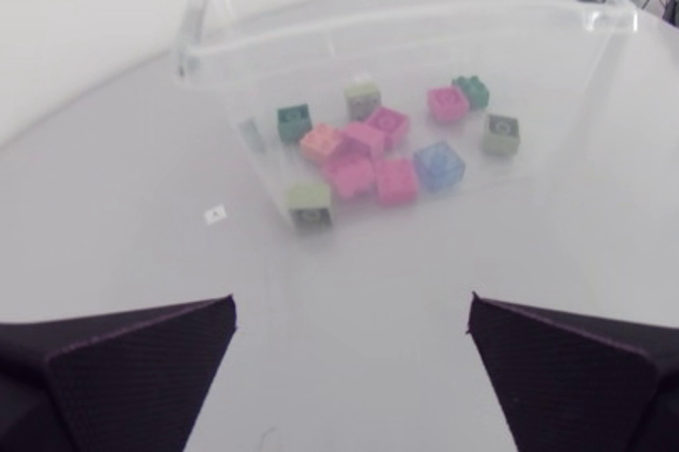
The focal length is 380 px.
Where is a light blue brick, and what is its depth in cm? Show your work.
Position in the image: (437, 167)
Opposite edges: (418, 174), (461, 159)
Size in the image = sqrt((461 - 418)**2 + (174 - 159)**2) = 46 px
Real size ~ 3.4 cm
Depth = focal length * real size / size in the image = 380 * 3.4 / 46 = 28.1 cm
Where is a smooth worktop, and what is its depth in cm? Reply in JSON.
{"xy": [584, 220], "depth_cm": 28.0}
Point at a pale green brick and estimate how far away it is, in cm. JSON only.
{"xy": [312, 205], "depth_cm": 26.8}
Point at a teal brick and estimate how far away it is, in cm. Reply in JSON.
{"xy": [296, 124], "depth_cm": 19.6}
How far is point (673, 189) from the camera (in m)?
0.29
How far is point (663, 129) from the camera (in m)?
0.35
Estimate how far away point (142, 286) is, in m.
0.27
